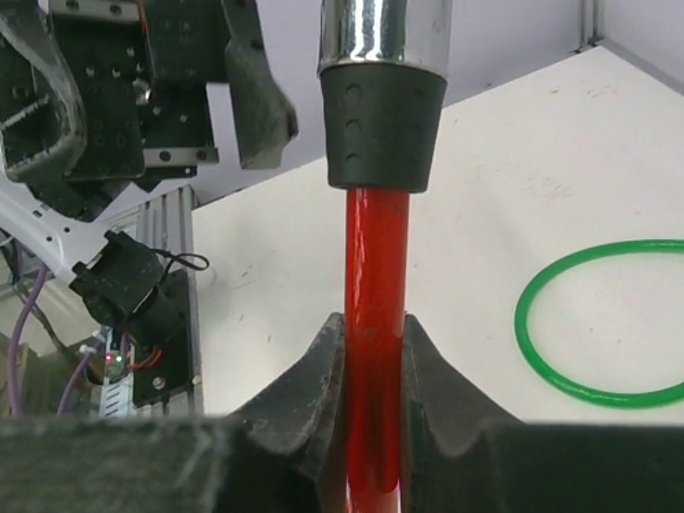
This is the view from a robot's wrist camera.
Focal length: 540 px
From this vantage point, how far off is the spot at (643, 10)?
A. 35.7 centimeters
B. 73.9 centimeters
B.
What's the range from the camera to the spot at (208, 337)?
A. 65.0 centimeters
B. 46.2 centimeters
A.
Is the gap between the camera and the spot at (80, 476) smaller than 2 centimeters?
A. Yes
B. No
B.
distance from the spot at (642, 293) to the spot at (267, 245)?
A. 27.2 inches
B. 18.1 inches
B.
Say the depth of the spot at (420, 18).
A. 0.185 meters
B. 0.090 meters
B.
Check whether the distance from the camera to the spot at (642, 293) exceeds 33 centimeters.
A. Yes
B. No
A.
